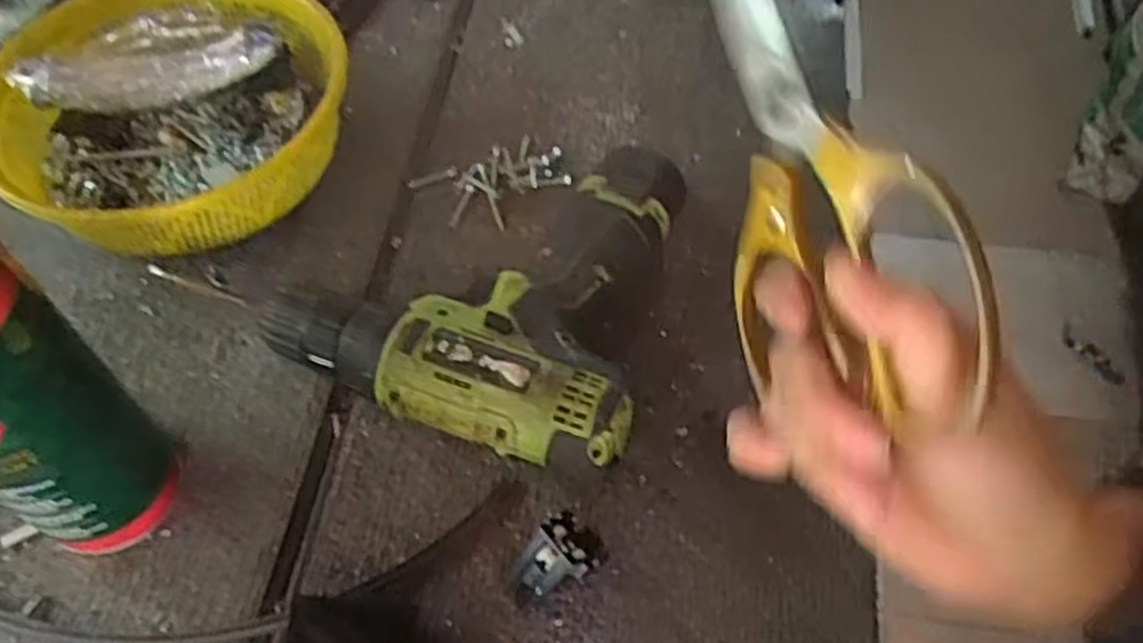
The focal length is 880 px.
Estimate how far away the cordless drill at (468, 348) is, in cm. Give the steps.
Edge pixels: (271, 349), (680, 173)
Actual size ~ 22.9 cm
Size in pixels = sqrt((680 - 271)**2 + (349 - 173)**2) = 445 px
Depth = focal length * actual size / size in pixels = 880 * 22.9 / 445 = 45.3 cm
